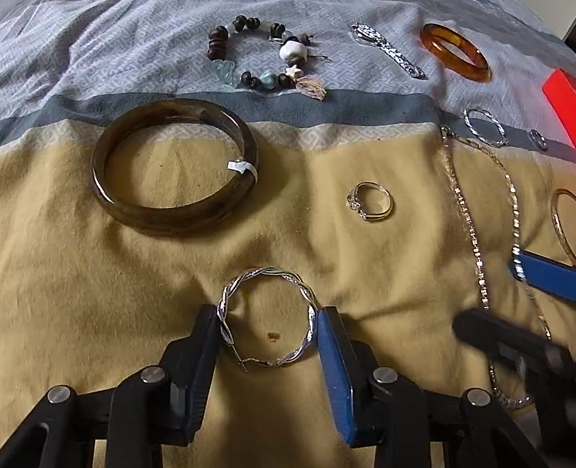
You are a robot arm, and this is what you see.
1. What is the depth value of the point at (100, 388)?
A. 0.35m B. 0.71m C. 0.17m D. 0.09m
D
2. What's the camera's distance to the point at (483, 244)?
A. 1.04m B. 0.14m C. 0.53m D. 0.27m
B
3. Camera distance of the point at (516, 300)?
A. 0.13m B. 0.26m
A
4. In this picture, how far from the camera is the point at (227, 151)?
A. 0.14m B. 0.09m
A
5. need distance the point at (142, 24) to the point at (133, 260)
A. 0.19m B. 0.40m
A
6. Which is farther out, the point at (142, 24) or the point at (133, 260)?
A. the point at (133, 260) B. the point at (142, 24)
B
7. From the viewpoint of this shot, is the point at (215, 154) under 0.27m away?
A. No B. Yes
B
